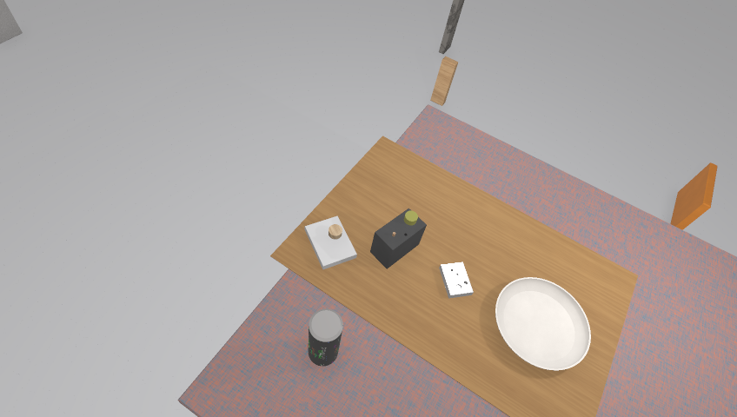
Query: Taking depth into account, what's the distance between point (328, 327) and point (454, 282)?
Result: 31 cm.
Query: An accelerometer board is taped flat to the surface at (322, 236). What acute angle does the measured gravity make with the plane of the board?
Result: 90°.
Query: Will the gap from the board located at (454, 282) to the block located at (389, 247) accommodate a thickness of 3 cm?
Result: Yes.
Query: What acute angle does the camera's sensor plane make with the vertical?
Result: 54°.
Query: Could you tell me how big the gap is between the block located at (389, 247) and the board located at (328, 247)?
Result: 3 cm.
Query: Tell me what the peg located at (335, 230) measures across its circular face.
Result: 3 cm.
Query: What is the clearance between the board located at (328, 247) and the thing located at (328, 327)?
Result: 14 cm.
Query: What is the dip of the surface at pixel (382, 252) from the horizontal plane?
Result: 90°.
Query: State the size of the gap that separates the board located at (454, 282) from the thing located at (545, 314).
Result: 5 cm.
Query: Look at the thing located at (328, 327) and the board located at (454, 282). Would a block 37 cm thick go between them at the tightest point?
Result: No.
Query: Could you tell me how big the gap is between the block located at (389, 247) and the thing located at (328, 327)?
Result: 18 cm.
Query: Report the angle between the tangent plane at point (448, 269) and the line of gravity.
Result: 89°.
